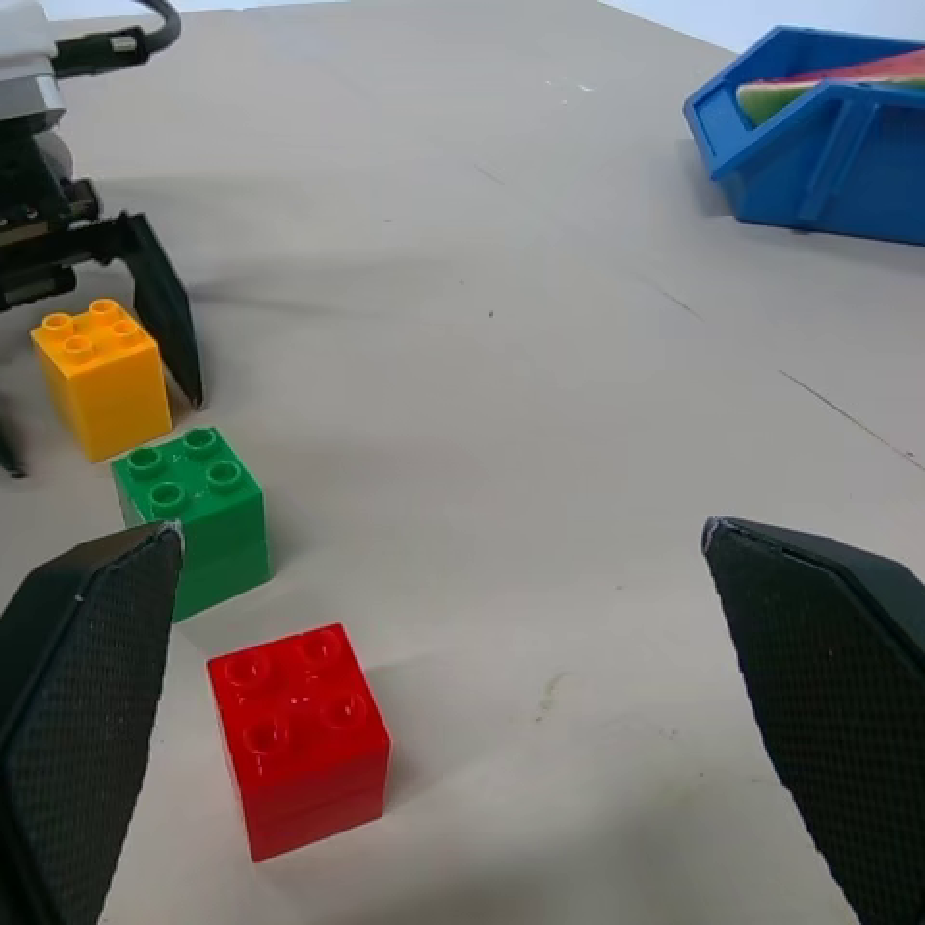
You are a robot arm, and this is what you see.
<question>Determine the physical width of the red cube at (x=299, y=737). No need to be exact.</question>
<answer>3 cm</answer>
<question>What depth would a depth sensor at the camera report for the red cube at (x=299, y=737)?
a: 15 cm
b: 9 cm</question>
<answer>a</answer>
<question>Could you tell me how far apart the red cube at (x=299, y=737) and the yellow-orange cube at (x=101, y=374) really are?
a: 57 cm
b: 13 cm
c: 27 cm
d: 6 cm</question>
<answer>b</answer>
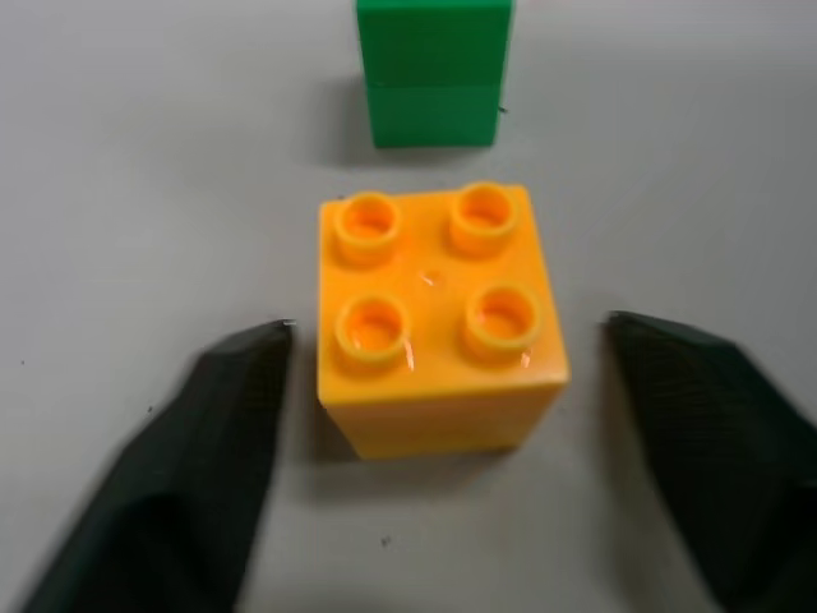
<question>Determine the physical width of the yellow-orange cube at (x=437, y=318).
a: 4 cm
b: 8 cm</question>
<answer>a</answer>
<question>What depth would a depth sensor at the camera report for the yellow-orange cube at (x=437, y=318)?
a: 8 cm
b: 18 cm
c: 5 cm
d: 12 cm</question>
<answer>a</answer>
